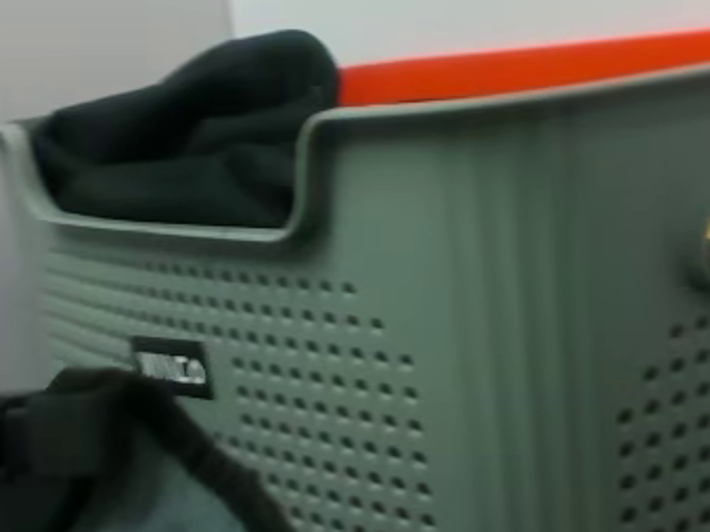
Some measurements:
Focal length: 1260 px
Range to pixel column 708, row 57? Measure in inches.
About 20.6 in from the camera.
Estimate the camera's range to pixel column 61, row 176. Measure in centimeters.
Maybe 50.2 cm.
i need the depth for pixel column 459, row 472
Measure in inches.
Around 14.0 in.
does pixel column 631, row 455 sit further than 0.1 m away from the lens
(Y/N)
Y
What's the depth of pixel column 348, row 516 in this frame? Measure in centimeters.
About 39.2 cm.
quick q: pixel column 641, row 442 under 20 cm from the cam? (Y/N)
N
